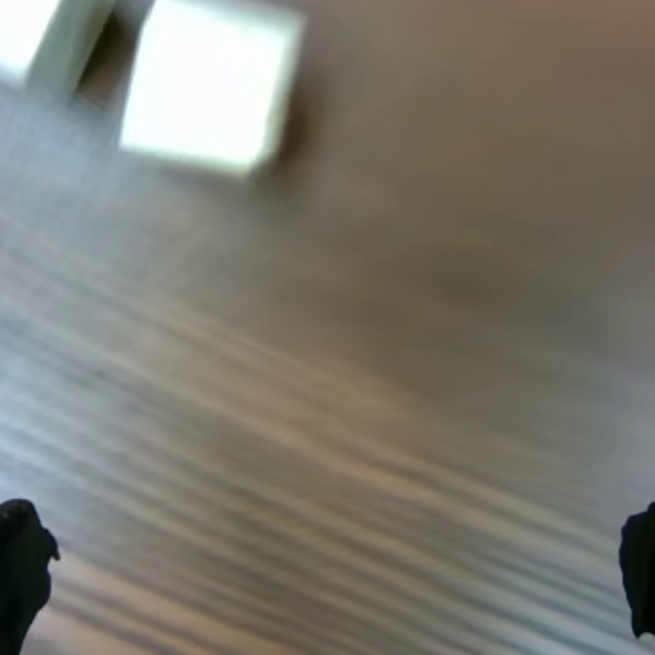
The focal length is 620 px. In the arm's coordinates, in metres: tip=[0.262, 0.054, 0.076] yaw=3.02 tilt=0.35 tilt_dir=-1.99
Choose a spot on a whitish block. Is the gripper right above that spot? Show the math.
Whitish block: at (14, 19)
Where the gripper would land: (312, 392)
Error right in the image: about -0.067 m
Error up in the image: about 0.092 m
Image right, in the arm's axes = (cos(yaw), sin(yaw)) = (cos(3.02), sin(3.02)) = (-0.993, 0.121)
Image up, in the arm's axes = (-sin(yaw), cos(yaw)) = (-0.121, -0.993)
Move = error right * image right + error up * image up = -0.067 * (-0.993, 0.121) + 0.092 * (-0.121, -0.993) = (0.055, -0.099) m
Goal = tip + move = (0.262, 0.054) + (0.055, -0.099) = (0.317, -0.045) m
Distance to move = sqrt(0.055^2 + (-0.099)^2) = 0.113 m
Lined up (within 0.02 m)? 0.113 >= 0.02, so no
